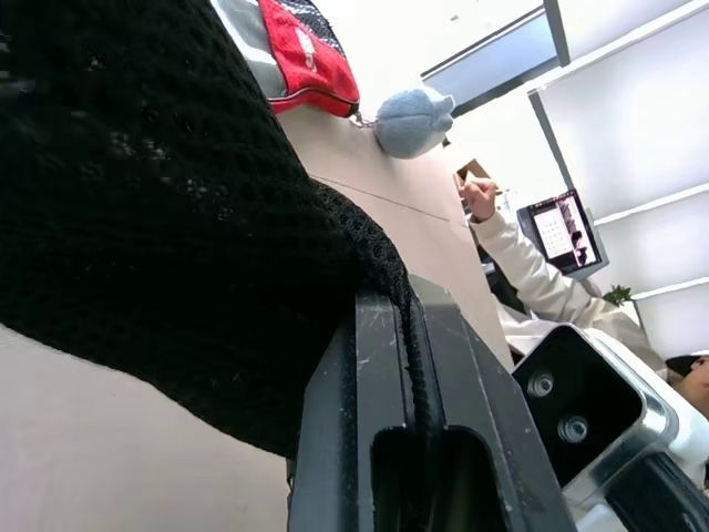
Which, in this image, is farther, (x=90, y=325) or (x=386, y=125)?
(x=386, y=125)

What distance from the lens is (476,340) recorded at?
0.071m

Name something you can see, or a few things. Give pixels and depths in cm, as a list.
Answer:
- black drawstring pouch (144, 210): 6.1 cm

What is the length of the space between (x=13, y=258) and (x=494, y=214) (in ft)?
3.564

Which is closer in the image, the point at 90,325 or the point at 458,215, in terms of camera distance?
the point at 90,325

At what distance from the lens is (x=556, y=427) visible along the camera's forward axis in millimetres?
130

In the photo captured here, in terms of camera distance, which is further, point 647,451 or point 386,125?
point 386,125

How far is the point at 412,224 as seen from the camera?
0.481m

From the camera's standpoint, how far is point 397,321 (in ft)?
0.238

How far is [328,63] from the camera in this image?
14.35 inches

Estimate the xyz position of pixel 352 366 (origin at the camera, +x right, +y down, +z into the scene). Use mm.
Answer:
(0, 15, 66)

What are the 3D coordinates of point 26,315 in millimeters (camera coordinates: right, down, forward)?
(-60, 9, 78)

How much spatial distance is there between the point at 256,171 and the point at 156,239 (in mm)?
19

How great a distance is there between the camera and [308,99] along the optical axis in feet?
1.126

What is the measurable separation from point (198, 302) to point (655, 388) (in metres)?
0.122

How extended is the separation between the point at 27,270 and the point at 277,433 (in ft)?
0.198

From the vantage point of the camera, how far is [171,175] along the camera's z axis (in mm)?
61

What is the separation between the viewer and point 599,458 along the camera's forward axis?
11.7 cm
